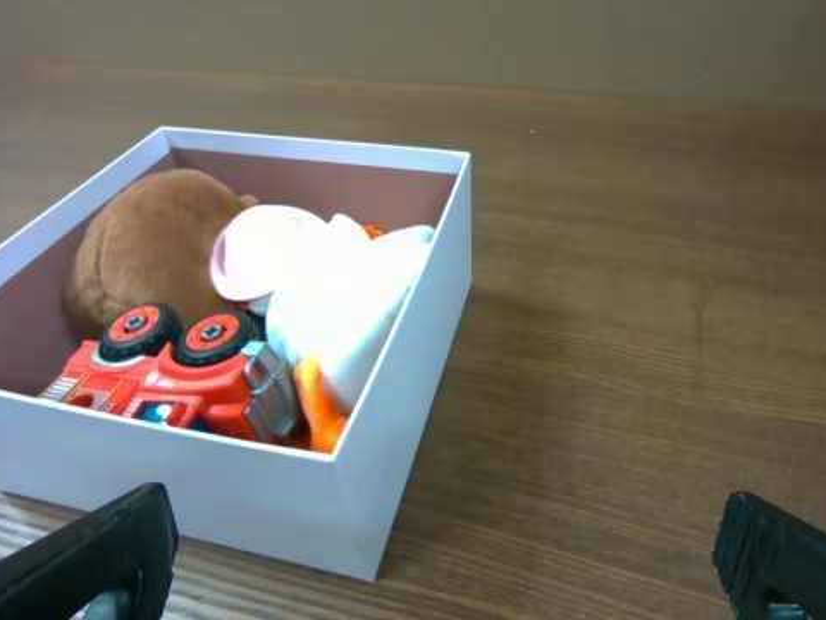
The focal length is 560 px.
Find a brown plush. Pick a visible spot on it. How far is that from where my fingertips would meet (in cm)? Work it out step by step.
Where the fingertips would meet: at (455, 513), depth ≈ 9.5 cm
Brown plush: at (141, 259), depth ≈ 26.4 cm
Ahead = object depth − fingertip depth = 26.4 − 9.5 = 16.9 cm
Right of the fingertips ≈ -14.9 cm
Down from the fingertips ≈ -5.8 cm
Distance = √(ahead² + right² + down²) = √(16.9² + (-14.9)² + (-5.8)²) = 23.3 cm
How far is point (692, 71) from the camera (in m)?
0.54
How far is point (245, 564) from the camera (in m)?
0.23
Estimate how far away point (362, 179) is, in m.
0.32
